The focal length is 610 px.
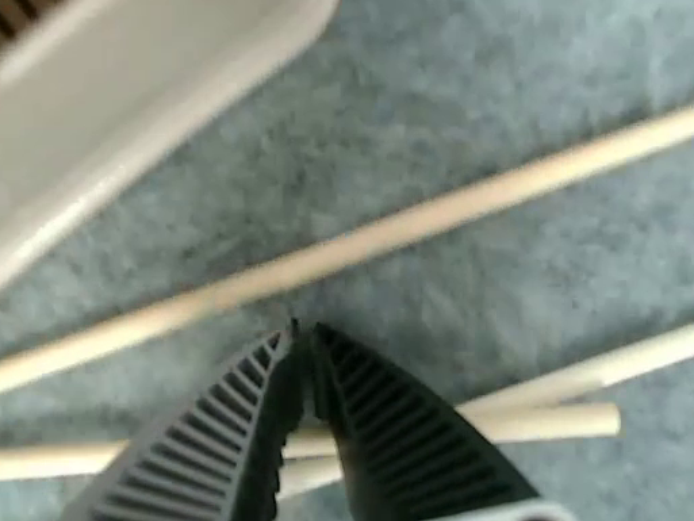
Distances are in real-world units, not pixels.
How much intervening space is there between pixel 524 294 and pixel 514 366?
0.015 m

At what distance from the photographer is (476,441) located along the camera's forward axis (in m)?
0.093

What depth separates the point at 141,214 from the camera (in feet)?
0.412

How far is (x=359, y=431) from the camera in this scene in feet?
0.324

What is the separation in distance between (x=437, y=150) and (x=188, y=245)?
0.054 metres

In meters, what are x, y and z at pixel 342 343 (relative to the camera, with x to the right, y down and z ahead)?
(-0.001, 0.017, 0.123)

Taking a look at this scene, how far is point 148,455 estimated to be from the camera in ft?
0.309

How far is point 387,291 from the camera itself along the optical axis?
0.416ft

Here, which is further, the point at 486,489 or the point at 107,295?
the point at 107,295

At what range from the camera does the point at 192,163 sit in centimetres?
12.4

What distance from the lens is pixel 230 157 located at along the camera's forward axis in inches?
4.88

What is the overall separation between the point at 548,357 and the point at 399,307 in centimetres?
3.3

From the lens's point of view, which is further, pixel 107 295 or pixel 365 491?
pixel 107 295

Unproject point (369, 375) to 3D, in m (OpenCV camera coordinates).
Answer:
(0.004, 0.020, 0.108)

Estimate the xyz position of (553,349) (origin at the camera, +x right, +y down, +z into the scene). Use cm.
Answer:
(4.3, 1.9, 12.8)

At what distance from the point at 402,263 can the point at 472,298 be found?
0.054 feet

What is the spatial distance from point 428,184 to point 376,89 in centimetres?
2.1

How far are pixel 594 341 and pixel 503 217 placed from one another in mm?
33

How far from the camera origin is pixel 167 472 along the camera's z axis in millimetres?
93

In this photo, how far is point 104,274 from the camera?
5.03 inches

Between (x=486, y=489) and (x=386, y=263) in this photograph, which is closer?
(x=486, y=489)
